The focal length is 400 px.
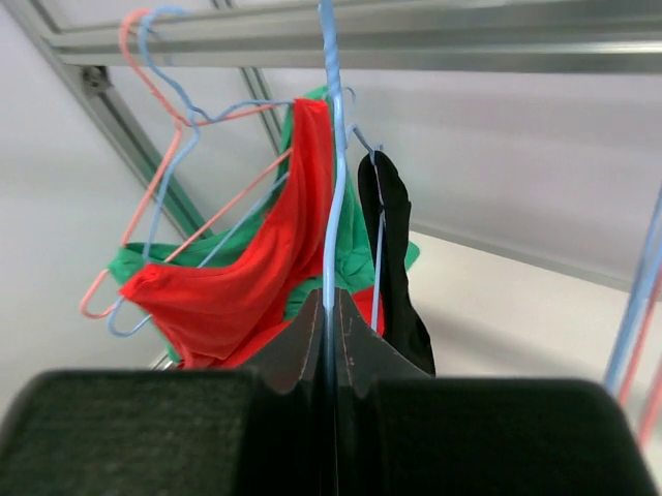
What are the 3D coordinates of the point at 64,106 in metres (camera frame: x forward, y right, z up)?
(0.533, -0.357, 0.195)

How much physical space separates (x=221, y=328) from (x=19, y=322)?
12.48 inches

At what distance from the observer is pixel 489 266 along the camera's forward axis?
2.262 ft

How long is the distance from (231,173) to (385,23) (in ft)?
2.142

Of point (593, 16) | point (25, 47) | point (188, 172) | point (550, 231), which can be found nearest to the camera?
point (593, 16)

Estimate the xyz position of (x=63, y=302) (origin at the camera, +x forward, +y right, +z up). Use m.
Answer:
(0.607, -0.408, -0.075)

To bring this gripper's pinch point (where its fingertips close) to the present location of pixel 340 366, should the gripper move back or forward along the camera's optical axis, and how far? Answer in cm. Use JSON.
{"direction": "back", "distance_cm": 6.8}

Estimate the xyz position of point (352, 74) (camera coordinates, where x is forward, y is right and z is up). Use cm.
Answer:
(64.7, 3.2, 28.7)

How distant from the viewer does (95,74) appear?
458mm

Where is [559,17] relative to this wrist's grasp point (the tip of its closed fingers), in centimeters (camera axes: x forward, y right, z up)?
(1.1, 9.2, 11.2)

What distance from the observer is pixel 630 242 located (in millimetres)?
571

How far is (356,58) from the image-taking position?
221 millimetres

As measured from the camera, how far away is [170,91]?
63.6cm

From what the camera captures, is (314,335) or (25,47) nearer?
(314,335)

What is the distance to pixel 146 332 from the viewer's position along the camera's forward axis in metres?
0.735

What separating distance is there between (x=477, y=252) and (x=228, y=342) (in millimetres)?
450

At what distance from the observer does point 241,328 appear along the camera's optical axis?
1.783 ft

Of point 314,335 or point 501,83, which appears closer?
point 314,335

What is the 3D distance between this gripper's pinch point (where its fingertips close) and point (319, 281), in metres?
0.529

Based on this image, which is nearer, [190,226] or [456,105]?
[456,105]

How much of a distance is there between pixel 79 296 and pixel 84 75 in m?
0.335

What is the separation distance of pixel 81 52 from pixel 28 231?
27.1cm

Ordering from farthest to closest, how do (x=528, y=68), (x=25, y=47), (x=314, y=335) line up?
(x=25, y=47) → (x=528, y=68) → (x=314, y=335)

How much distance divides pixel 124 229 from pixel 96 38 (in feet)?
1.097

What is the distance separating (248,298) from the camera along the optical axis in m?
0.499

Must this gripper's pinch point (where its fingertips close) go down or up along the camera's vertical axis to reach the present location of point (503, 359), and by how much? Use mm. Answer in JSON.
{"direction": "down", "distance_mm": 134}

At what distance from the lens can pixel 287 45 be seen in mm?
246
